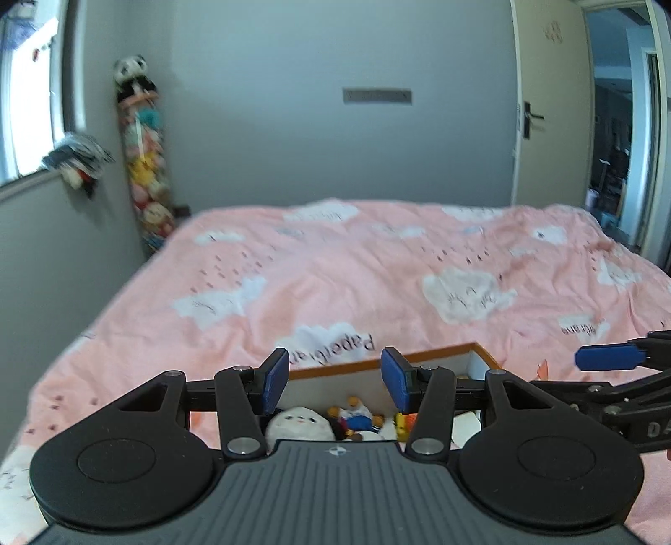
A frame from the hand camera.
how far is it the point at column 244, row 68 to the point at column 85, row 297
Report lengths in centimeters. 162.5 cm.
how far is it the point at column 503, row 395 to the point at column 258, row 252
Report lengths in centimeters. 81.0 cm.
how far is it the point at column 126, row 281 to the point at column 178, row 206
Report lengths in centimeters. 64.2 cm.
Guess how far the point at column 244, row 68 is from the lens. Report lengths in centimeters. 155.5 cm.
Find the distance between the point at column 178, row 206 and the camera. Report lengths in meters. 1.954 m.
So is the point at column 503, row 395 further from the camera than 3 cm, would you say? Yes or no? Yes.
